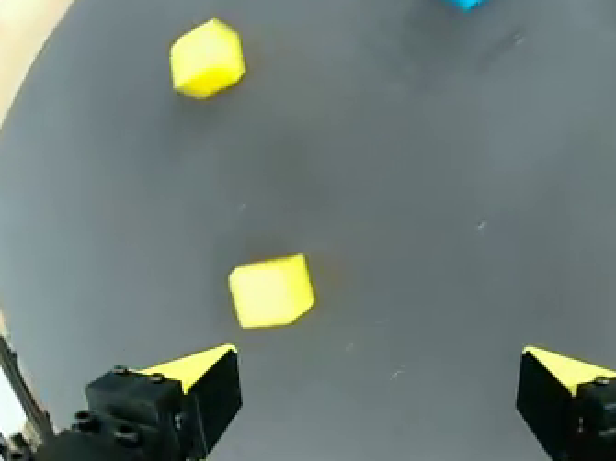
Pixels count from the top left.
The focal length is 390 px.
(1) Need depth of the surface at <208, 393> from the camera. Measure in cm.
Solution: Around 9.3 centimeters
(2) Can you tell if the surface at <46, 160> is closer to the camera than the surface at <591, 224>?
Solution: Nope
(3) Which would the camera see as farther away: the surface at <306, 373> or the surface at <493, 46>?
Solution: The surface at <306, 373>
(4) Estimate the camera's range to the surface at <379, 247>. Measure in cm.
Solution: Around 20.2 centimeters
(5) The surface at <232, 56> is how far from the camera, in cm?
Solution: Around 21.7 centimeters
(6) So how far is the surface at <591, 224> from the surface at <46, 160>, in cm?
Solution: Around 42.6 centimeters
